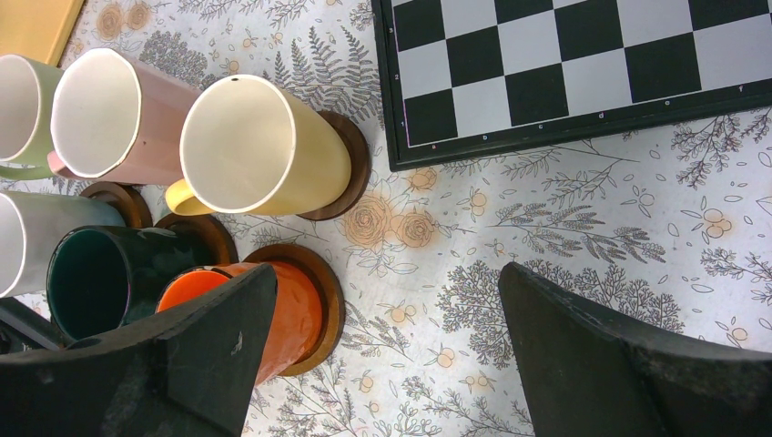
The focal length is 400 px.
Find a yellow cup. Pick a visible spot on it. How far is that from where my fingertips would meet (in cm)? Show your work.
Where the fingertips would meet: pixel (387, 271), depth ≈ 14.9 cm
Yellow cup: pixel (264, 154), depth ≈ 27.4 cm
Ahead = object depth − fingertip depth = 27.4 − 14.9 = 12.5 cm
Right of the fingertips ≈ -8.7 cm
Down from the fingertips ≈ -6.6 cm
Total distance = √(ahead² + right² + down²) = √(12.5² + (-8.7)² + (-6.6)²) = 16.6 cm
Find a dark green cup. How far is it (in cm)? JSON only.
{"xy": [137, 261], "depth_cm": 27.7}
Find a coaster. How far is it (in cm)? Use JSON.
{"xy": [290, 254], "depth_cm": 32.7}
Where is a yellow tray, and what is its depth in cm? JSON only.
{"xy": [35, 20], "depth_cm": 45.6}
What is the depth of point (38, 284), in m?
0.321
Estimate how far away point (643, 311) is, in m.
0.250
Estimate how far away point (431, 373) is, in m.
0.294
